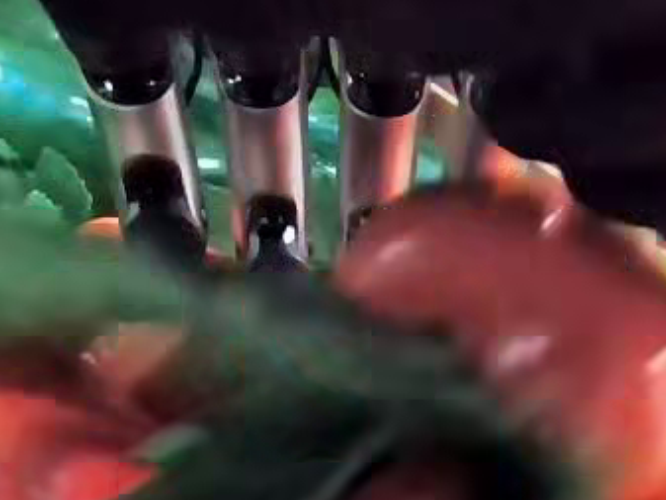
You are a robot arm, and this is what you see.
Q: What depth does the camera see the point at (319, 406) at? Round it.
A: ~7 cm
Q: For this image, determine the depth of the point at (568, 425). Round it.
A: ~6 cm
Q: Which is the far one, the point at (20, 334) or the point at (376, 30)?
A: the point at (20, 334)
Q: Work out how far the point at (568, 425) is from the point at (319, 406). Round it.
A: ~3 cm
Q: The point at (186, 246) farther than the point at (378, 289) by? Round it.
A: ~5 cm
